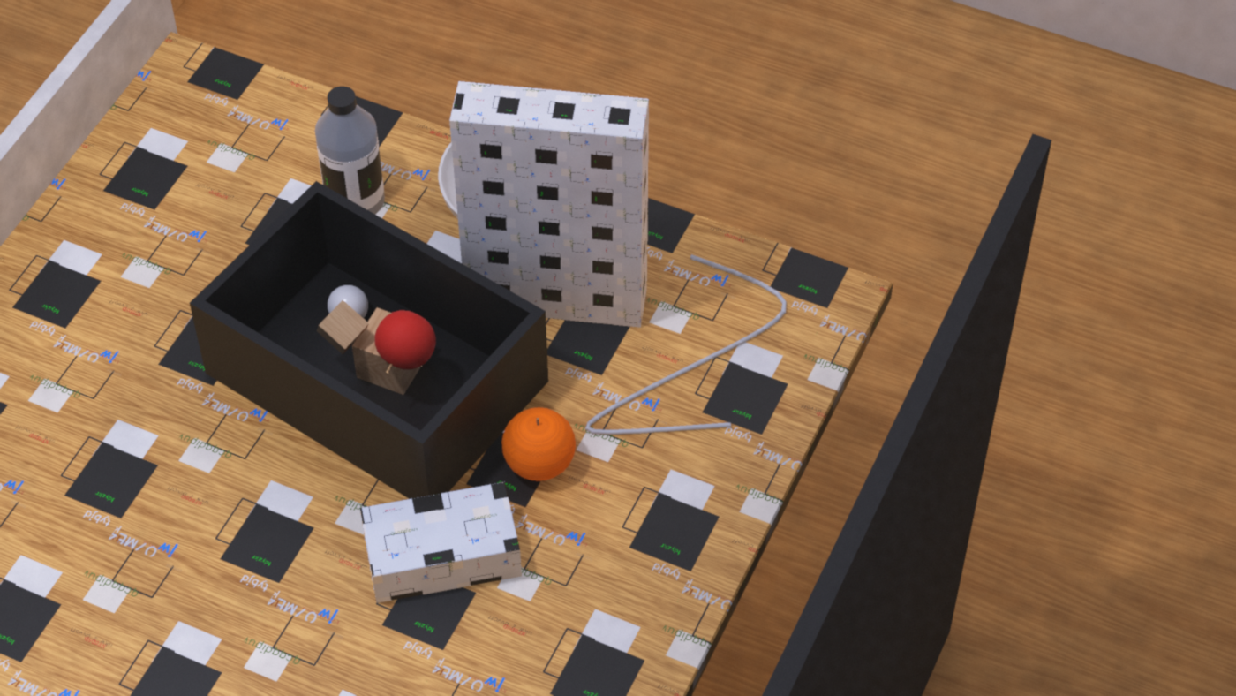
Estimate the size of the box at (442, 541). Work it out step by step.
Real size ≈ 14.5 cm
Edge pixels: (368, 555), (515, 528)
Size in pixels = √((515 − 368)² + (555 − 528)²) = 149 px
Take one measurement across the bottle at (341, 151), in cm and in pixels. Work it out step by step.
Real size ≈ 6.4 cm
Edge pixels: (318, 155), (378, 147)
Size in pixels = √((378 − 318)² + (155 − 147)²) = 61 px
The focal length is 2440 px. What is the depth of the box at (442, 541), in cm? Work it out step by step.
Distance from the camera = focal length × real size ÷ size in pixels = 2440 × 14.5 ÷ 149 = 237.4 cm
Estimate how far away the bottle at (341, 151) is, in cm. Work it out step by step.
Distance from the camera = focal length × real size ÷ size in pixels = 2440 × 6.4 ÷ 61 = 256.0 cm
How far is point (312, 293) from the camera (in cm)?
262.1
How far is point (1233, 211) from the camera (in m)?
3.554
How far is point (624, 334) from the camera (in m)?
2.591
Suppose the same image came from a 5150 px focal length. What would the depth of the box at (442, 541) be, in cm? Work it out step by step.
Distance from the camera = focal length × real size ÷ size in pixels = 5150 × 14.5 ÷ 149 = 501.2 cm
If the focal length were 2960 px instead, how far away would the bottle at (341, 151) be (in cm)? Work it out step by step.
Distance from the camera = focal length × real size ÷ size in pixels = 2960 × 6.4 ÷ 61 = 310.6 cm
